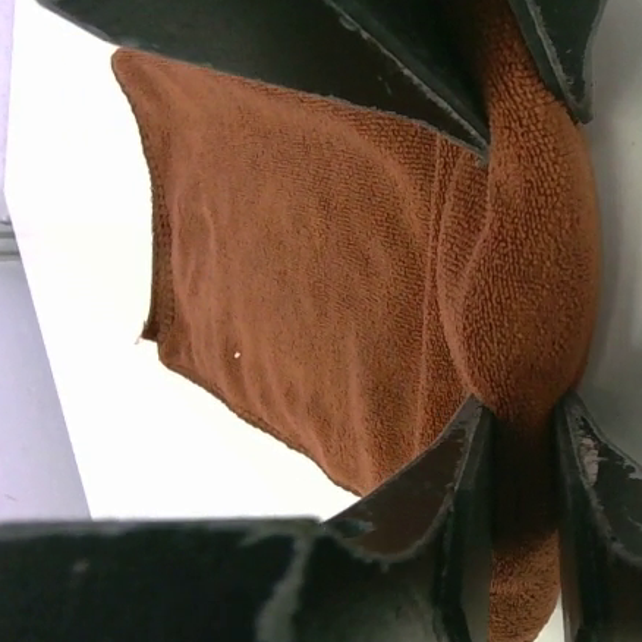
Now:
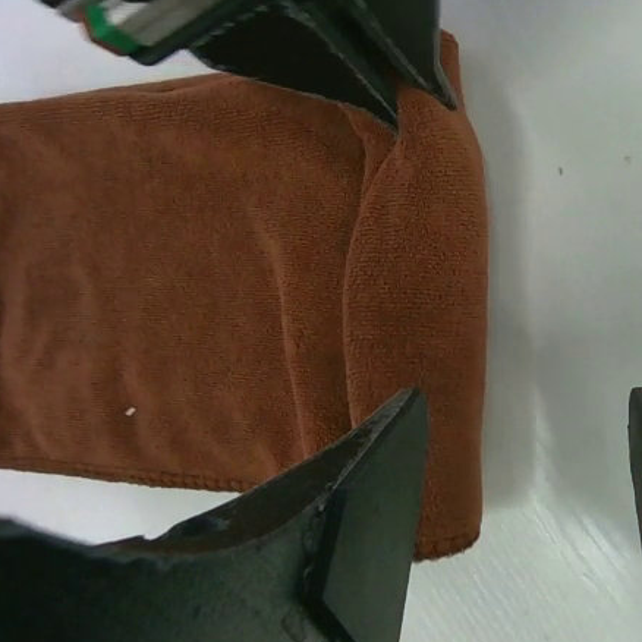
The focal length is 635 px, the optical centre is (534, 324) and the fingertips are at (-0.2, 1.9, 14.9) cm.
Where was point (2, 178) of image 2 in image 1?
[156, 110]
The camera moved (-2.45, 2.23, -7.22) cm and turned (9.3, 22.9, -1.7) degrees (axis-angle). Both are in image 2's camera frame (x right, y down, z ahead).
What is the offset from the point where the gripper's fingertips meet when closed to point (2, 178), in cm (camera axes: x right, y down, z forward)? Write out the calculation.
In image 1: (156, 110)
Lens distortion: small
With the camera's turn undone = (156, 110) rotated by (-9.3, -22.9, 1.7) degrees = (-278, 136)
Shift in x = -278 − 2 = -280 px
Pixels from centre = -278 − 534 = -812 px
Depth = (focal length × move right − pixels from centre × move ahead) ÷ shift = (635 × (-2.45) − (-812) × (-7.22)) ÷ (-280) = (-1555.75 − 5862.64) ÷ (-280) = -7418.39 ÷ (-280) = 26.5 cm
Right of the camera ≈ -22.5 cm
Down from the camera ≈ -6.2 cm
From the fingertips = (right, down, depth) − fingertips = (-22.5, -6.2, 26.5) − (-0.2, 1.9, 14.9) = (-22.3, -8.1, 11.6) cm
Between the fingers? no
